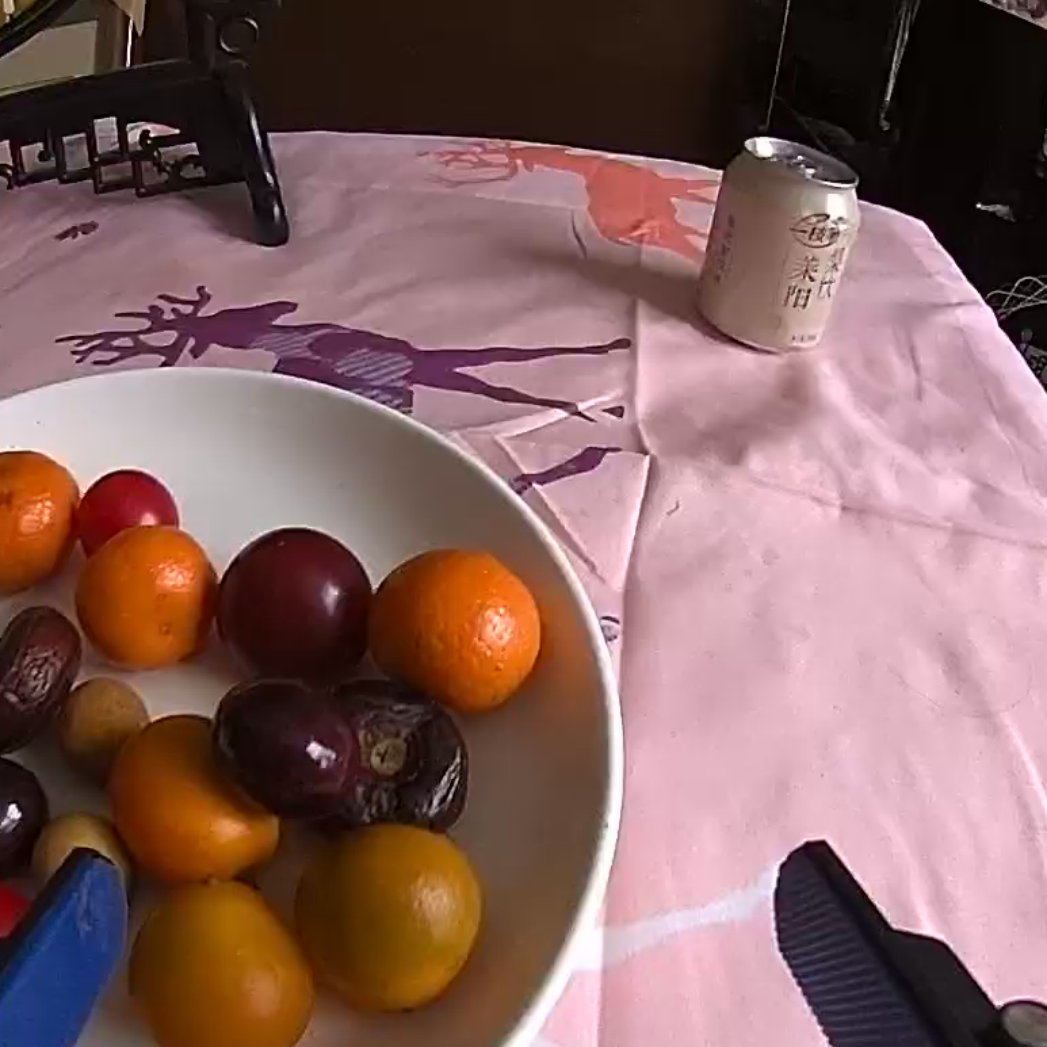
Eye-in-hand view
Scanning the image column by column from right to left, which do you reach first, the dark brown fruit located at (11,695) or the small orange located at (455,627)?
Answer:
the small orange
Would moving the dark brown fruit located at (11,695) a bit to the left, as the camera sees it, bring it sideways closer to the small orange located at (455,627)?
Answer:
no
